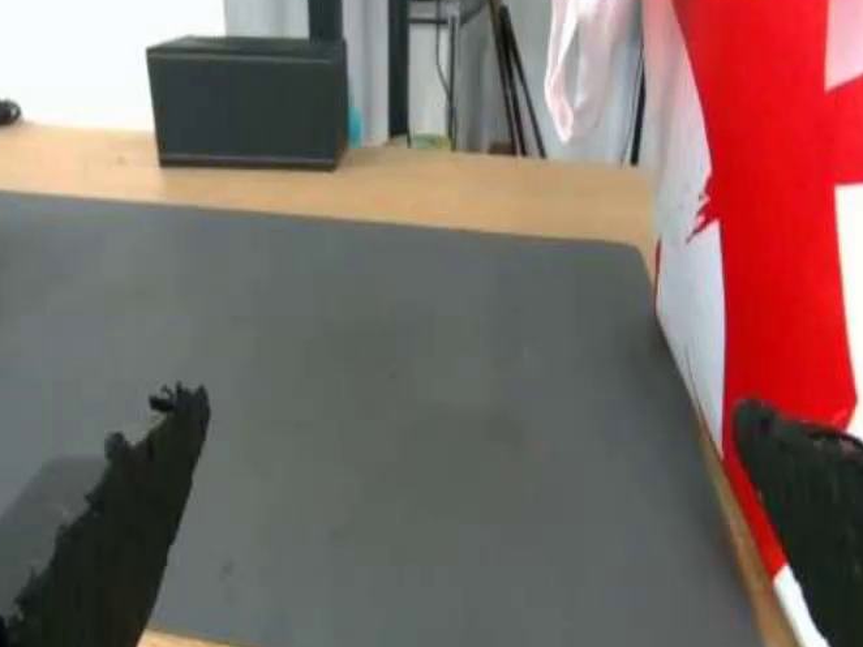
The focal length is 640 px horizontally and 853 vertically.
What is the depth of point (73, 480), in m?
0.090
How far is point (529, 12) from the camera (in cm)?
284.0
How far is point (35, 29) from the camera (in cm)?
85.3
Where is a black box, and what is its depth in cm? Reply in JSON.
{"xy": [236, 101], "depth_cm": 69.0}
